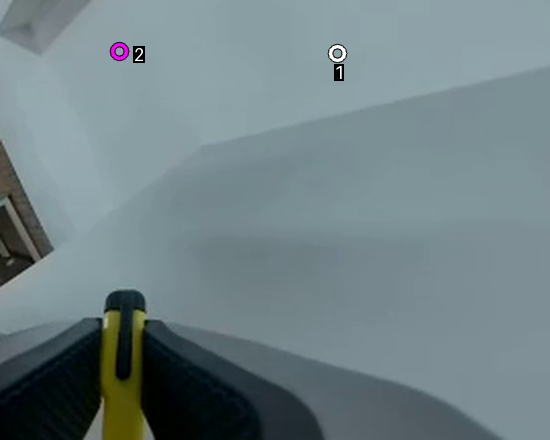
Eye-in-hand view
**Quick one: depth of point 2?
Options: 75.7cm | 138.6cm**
75.7cm

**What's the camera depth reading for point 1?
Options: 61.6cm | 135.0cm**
61.6cm

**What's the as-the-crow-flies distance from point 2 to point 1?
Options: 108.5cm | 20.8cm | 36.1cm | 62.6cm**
62.6cm

